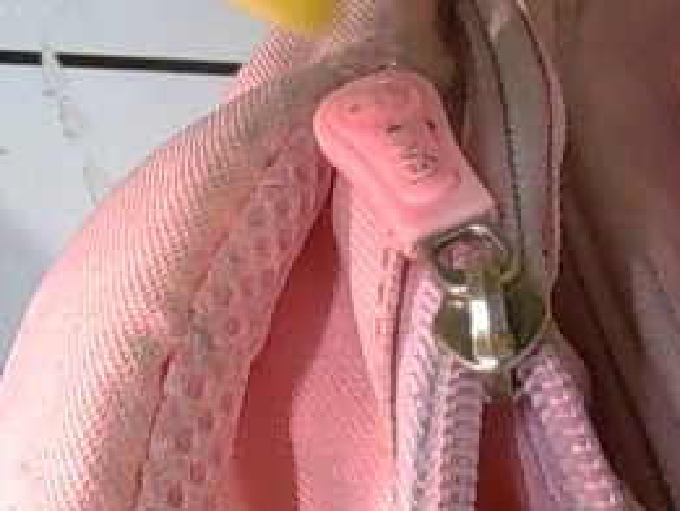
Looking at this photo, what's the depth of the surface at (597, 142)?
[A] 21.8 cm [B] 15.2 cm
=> B
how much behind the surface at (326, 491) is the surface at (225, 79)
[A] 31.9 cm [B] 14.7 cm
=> B
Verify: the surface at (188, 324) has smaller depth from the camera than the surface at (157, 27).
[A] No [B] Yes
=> B
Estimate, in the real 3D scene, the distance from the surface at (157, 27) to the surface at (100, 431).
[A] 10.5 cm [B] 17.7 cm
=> B
